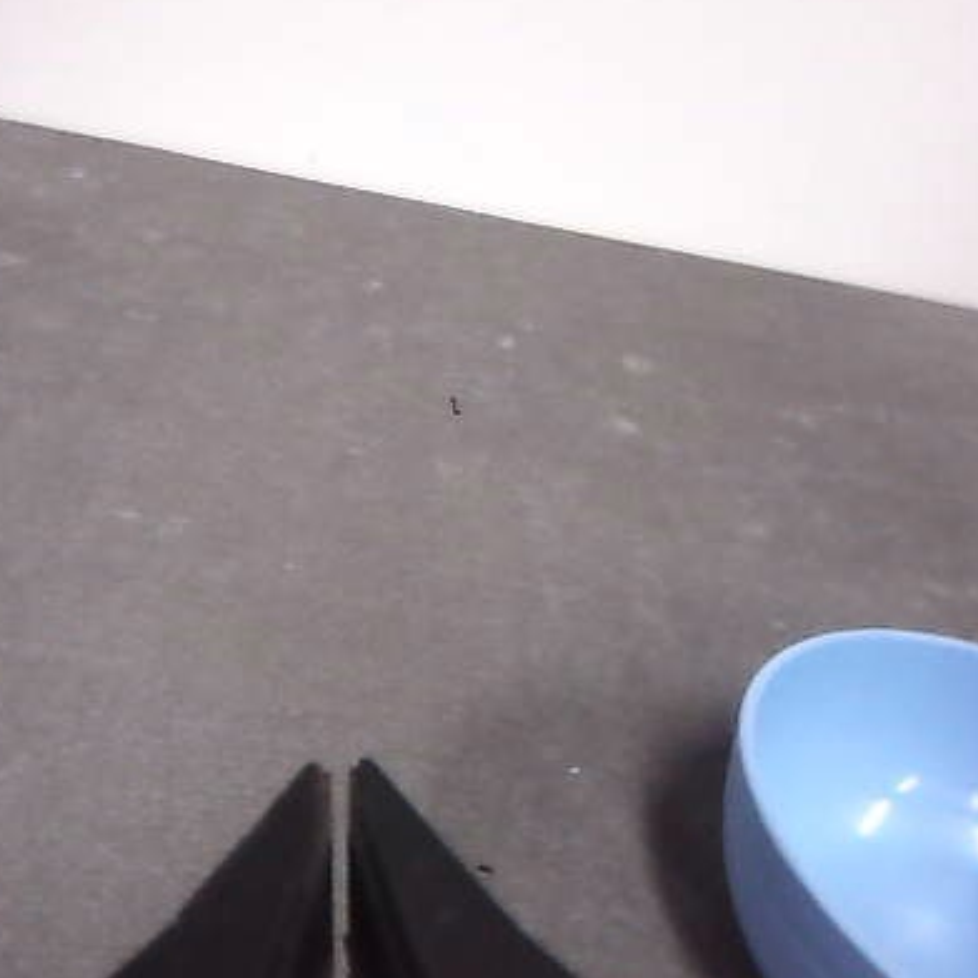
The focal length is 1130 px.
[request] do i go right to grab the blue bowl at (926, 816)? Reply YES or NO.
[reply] YES
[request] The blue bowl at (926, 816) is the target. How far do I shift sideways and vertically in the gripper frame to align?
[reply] It's 14.9 centimetres to the right and 10.2 centimetres down.
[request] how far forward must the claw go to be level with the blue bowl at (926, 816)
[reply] About 14.3 centimetres, forward only.
